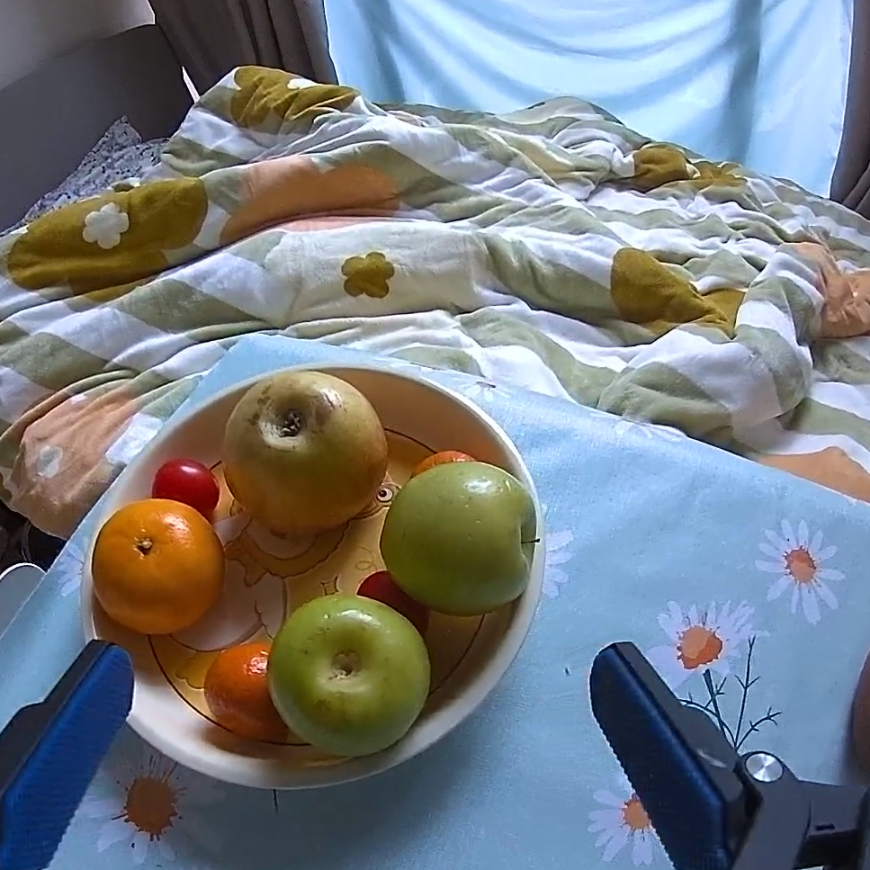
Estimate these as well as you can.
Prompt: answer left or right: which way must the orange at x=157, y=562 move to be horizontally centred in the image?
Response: right

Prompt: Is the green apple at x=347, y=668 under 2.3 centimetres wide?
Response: no

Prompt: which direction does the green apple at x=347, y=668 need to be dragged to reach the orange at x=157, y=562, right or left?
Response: left

